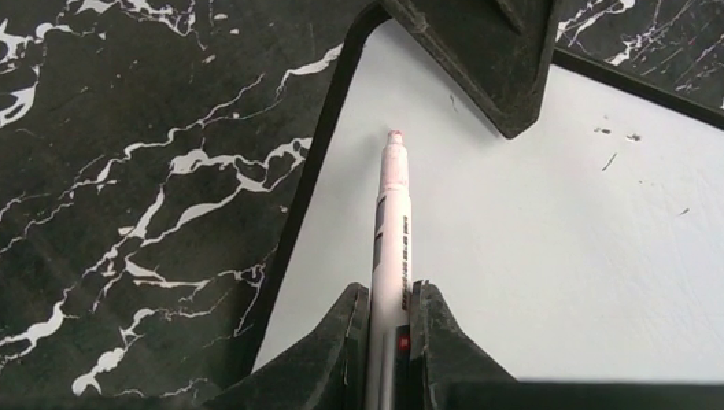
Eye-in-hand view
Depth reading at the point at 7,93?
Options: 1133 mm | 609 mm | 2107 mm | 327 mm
327 mm
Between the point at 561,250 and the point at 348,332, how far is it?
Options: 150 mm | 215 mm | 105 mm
150 mm
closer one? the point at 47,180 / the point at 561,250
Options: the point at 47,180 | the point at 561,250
the point at 561,250
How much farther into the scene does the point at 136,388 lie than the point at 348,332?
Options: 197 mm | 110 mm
197 mm
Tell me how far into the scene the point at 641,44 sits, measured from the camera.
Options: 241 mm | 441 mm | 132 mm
441 mm
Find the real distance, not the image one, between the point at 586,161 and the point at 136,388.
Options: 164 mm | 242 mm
242 mm
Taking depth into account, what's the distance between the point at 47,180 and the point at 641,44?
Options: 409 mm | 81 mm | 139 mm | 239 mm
409 mm
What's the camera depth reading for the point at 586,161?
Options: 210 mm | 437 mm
210 mm
